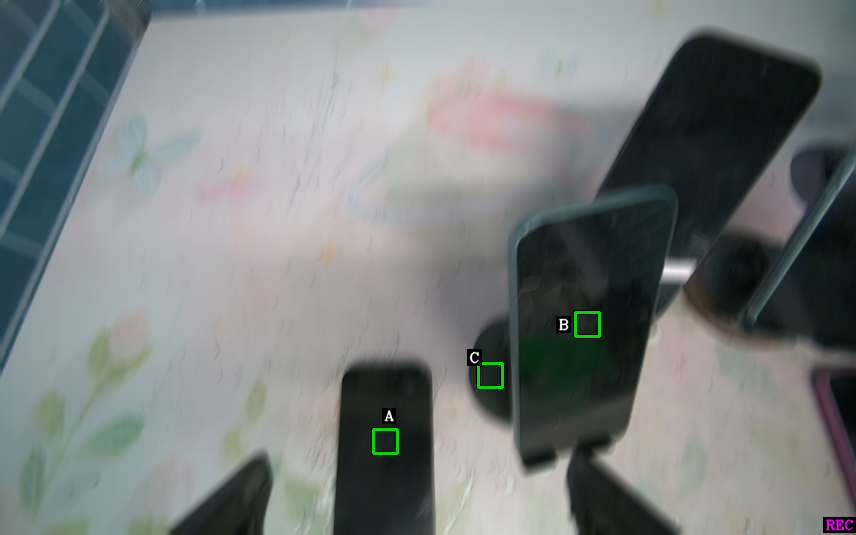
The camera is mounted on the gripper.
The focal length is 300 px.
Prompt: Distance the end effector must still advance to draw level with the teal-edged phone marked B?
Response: 6.0 centimetres.

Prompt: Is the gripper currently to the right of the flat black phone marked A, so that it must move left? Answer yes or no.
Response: Yes.

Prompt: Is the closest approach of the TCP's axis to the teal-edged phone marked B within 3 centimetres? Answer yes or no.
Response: No.

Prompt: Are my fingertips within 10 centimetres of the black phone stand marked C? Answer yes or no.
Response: No.

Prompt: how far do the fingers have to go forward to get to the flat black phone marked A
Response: 9.4 centimetres.

